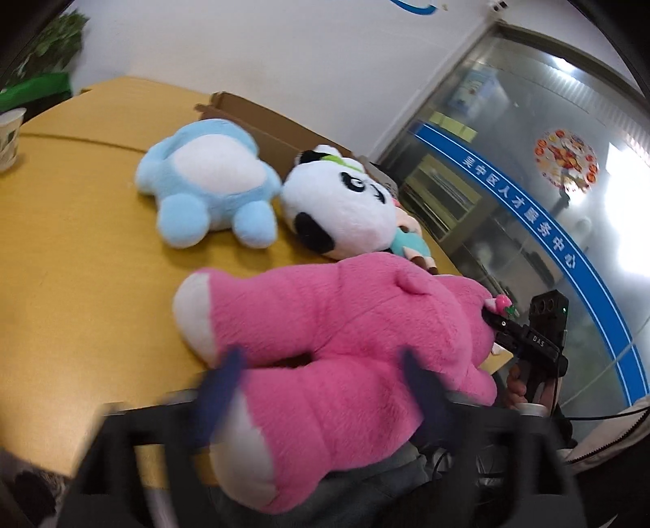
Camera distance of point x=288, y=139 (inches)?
The depth is 25.2 inches.

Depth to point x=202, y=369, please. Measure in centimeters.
15.1 centimeters or so.

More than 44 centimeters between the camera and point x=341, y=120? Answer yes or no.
Yes

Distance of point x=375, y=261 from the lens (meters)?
Roughly 0.176 meters from the viewpoint.

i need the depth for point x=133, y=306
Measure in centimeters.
Roughly 14.5 centimeters from the viewpoint.

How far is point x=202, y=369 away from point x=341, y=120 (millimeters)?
Roughly 1244 millimeters.

